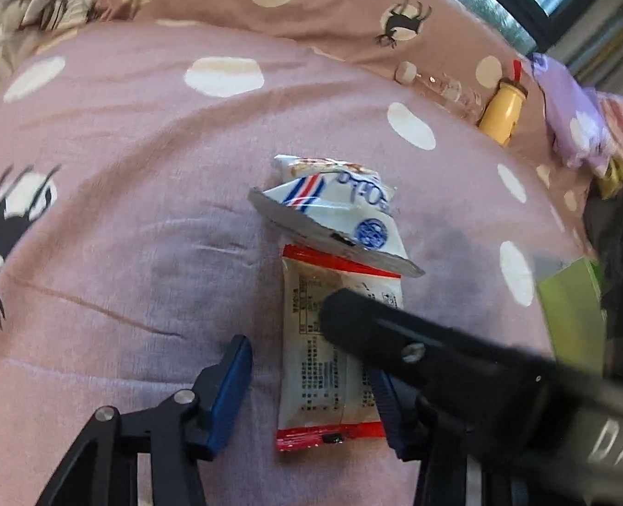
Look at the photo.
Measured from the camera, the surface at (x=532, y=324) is 20.5 cm away.
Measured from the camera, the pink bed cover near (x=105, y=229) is 11.1 cm away.
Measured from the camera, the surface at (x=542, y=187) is 44.4 cm away.
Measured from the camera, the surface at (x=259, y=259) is 13.7 cm away.
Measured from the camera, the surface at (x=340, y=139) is 20.7 cm away.
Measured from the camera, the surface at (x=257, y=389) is 10.8 cm away.
